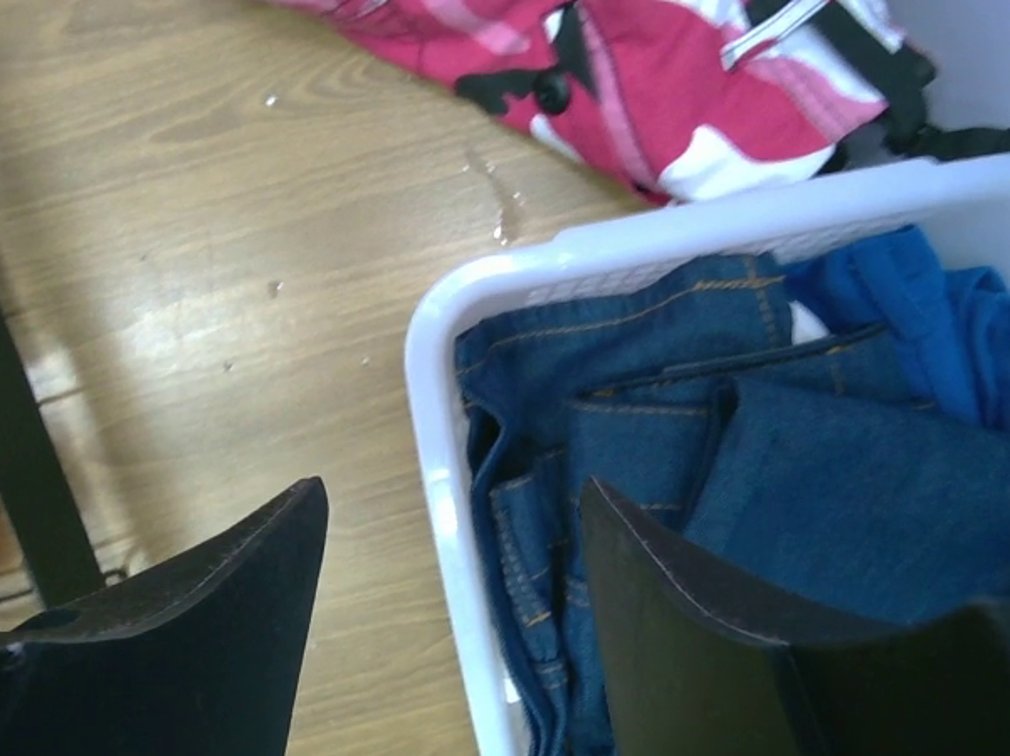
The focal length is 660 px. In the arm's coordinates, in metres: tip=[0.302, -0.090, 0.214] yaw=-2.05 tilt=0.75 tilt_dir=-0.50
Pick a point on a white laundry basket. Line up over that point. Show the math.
White laundry basket: pixel (960, 200)
Where the gripper would land: (455, 429)
Offset right in the image ≈ 0.189 m
Offset up in the image ≈ 0.083 m
Image right, in the arm's axes = (cos(yaw), sin(yaw)) = (cos(-2.05), sin(-2.05)) = (-0.461, -0.887)
Image up, in the arm's axes = (-sin(yaw), cos(yaw)) = (0.887, -0.461)
Move = offset right * image right + offset up * image up = 0.189 * (-0.461, -0.887) + 0.083 * (0.887, -0.461) = (-0.014, -0.206) m
Target = tip + move = (0.302, -0.090) + (-0.014, -0.206) = (0.288, -0.296) m
Length of the move = sqrt((-0.014)^2 + (-0.206)^2) = 0.206 m
Lined up before moving (within 0.02 m)? 0.206 >= 0.02, so no
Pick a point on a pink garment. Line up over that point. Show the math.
Pink garment: pixel (624, 84)
Where the gripper would land: (455, 429)
Offset right in the image ≈ 0.073 m
Offset up in the image ≈ 0.139 m
Image right, in the arm's axes = (cos(yaw), sin(yaw)) = (cos(-2.05), sin(-2.05)) = (-0.461, -0.887)
Image up, in the arm's axes = (-sin(yaw), cos(yaw)) = (0.887, -0.461)
Move = offset right * image right + offset up * image up = 0.073 * (-0.461, -0.887) + 0.139 * (0.887, -0.461) = (0.090, -0.129) m
Target = tip + move = (0.302, -0.090) + (0.090, -0.129) = (0.392, -0.219) m
Length of the move = sqrt(0.090^2 + (-0.129)^2) = 0.157 m
Lined up before moving (within 0.02 m)? 0.157 >= 0.02, so no
